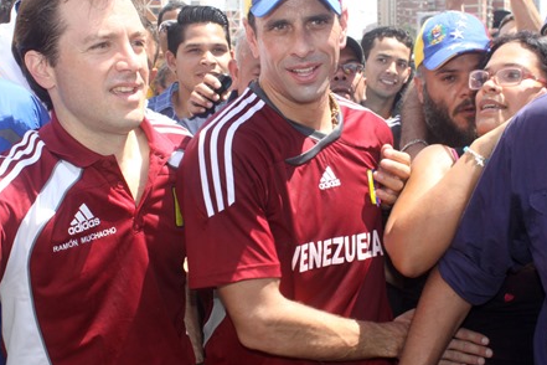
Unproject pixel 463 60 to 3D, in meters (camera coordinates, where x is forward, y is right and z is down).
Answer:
(3.47, 0.94, -0.61)

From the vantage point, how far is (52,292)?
2222 mm

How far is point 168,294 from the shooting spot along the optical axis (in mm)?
2507

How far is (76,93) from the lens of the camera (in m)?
2.39

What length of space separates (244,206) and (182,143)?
0.56 metres

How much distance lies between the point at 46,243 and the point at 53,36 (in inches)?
28.3

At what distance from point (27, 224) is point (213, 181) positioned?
23.5 inches

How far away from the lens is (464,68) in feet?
11.4

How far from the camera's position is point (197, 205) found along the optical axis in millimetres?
2344

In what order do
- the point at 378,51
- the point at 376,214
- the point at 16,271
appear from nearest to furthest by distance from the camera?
the point at 16,271, the point at 376,214, the point at 378,51

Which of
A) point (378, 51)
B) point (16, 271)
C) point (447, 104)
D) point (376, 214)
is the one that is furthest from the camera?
point (378, 51)

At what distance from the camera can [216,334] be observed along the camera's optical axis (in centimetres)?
262

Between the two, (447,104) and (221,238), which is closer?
(221,238)

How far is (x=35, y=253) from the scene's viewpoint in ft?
7.17

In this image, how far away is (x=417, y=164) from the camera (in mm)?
2635

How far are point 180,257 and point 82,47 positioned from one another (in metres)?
0.81

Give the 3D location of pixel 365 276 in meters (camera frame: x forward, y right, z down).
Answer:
(2.55, 0.34, 0.34)

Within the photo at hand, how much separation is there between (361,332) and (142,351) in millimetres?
760

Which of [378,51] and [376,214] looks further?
[378,51]

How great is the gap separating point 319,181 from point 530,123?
729 mm

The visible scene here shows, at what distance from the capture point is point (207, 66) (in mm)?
5287

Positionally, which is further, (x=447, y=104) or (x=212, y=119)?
(x=447, y=104)

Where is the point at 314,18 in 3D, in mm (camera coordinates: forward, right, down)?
(2662, 155, -623)
